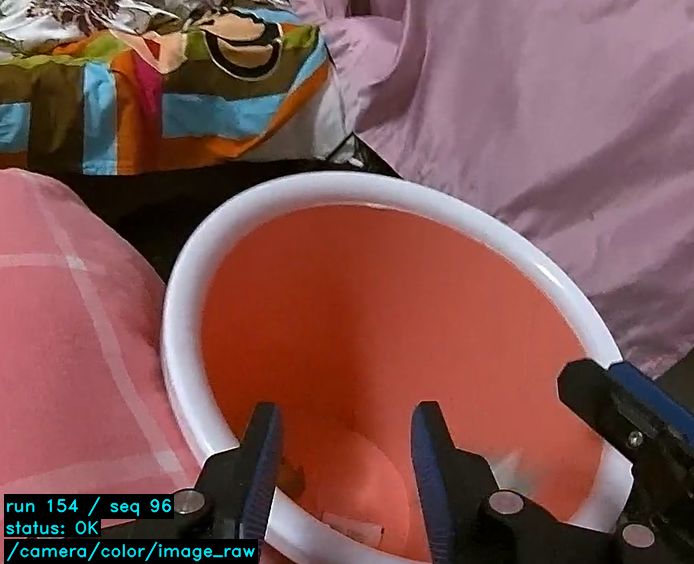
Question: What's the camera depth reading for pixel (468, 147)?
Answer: 53.7 centimeters.

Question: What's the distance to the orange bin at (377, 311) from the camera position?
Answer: 38.2 centimeters.

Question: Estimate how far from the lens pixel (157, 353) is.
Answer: 19.0 centimeters.

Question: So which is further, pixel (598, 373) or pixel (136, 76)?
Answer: Pixel (136, 76).

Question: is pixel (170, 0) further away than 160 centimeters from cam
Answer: No.

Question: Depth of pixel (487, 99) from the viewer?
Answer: 50.0 centimeters.

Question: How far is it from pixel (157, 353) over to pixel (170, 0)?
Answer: 78.2 centimeters.

